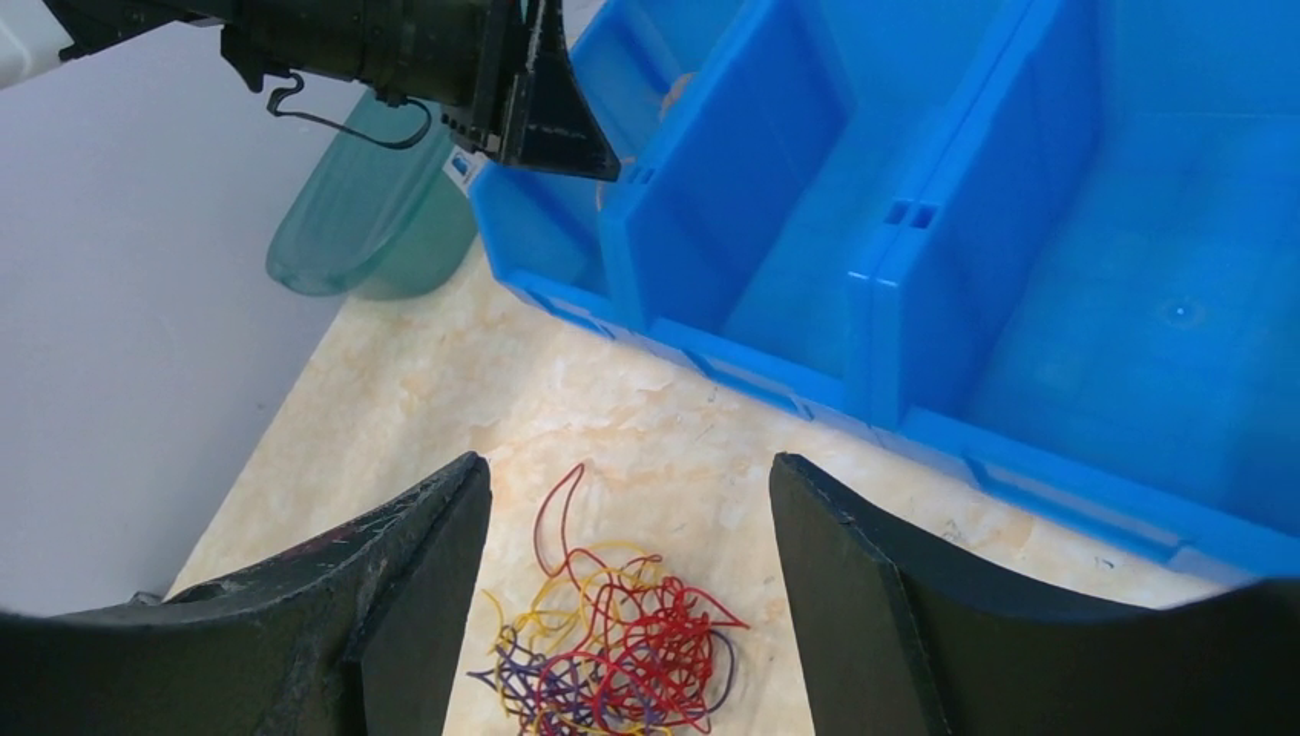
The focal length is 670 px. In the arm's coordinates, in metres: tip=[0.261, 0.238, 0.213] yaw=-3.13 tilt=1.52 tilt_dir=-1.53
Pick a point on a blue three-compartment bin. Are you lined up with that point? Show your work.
Blue three-compartment bin: pixel (940, 226)
Where the gripper would land if lowered vertically: (876, 656)
Error right in the picture ≈ 0.079 m
Error up in the picture ≈ 0.120 m
Picture right, in the arm's axes = (cos(yaw), sin(yaw)) = (cos(-3.13), sin(-3.13)) = (-1.000, -0.012)
Picture up, in the arm's axes = (-sin(yaw), cos(yaw)) = (0.012, -1.000)
Move = error right × picture right + error up × picture up = 0.079 × (-1.000, -0.012) + 0.120 × (0.012, -1.000) = (-0.078, -0.121) m
Goal = tip + move = (0.261, 0.238) + (-0.078, -0.121) = (0.183, 0.117) m
Length of the move = √((-0.078)² + (-0.121)²) = 0.144 m
Lined up (within 0.02 m)? 0.144 ≥ 0.02, so no
